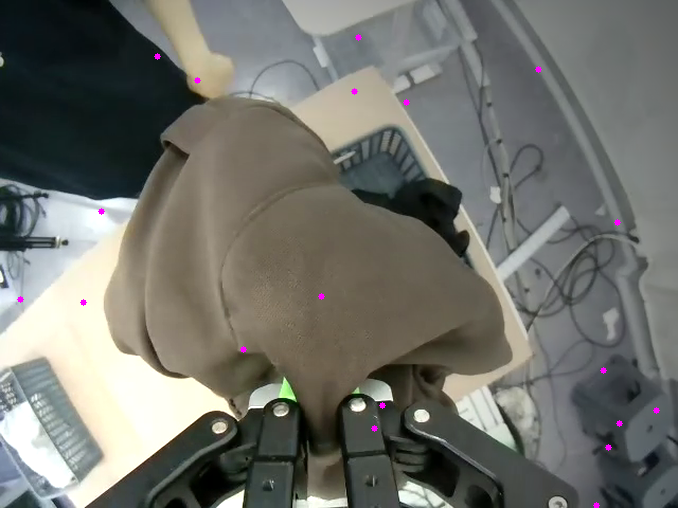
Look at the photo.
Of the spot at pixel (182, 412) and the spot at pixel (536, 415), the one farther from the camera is the spot at pixel (536, 415).
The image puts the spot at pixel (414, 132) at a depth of 0.6 meters.
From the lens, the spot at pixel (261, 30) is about 1.5 meters away.
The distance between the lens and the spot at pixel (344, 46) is 1.4 meters.
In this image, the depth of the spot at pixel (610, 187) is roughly 1.4 meters.
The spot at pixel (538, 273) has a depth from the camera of 1.5 meters.
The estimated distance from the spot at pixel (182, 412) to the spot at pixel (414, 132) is 0.7 meters.
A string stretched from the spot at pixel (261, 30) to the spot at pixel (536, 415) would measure 2.1 meters.
